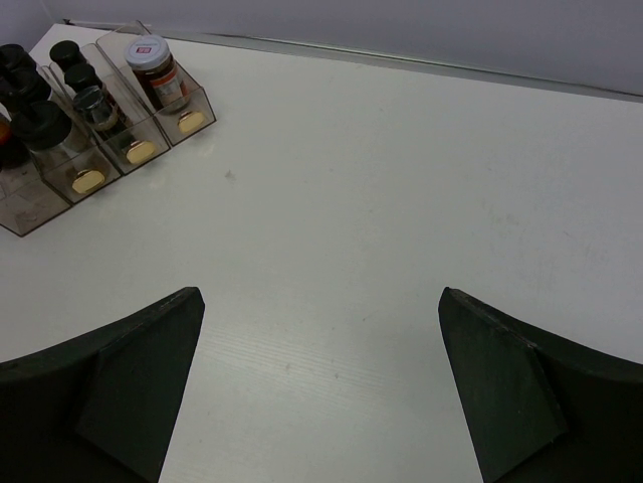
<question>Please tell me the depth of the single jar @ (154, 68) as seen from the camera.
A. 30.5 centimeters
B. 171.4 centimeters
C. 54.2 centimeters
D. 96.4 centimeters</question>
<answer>C.</answer>
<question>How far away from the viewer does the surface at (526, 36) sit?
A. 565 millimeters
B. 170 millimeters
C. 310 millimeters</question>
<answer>A.</answer>
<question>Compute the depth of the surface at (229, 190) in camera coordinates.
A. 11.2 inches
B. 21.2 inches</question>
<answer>B.</answer>
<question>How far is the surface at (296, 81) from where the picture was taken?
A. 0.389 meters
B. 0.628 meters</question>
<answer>B.</answer>
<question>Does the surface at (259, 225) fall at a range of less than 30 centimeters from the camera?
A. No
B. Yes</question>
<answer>A.</answer>
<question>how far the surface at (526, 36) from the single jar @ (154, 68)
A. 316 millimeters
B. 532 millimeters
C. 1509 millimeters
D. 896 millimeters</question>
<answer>B.</answer>
